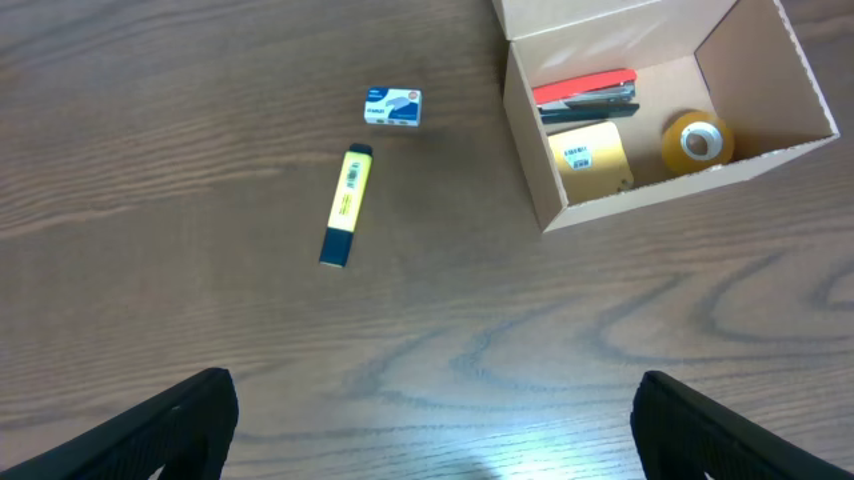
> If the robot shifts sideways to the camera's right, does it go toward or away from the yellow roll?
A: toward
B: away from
A
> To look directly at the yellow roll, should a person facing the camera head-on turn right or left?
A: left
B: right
A
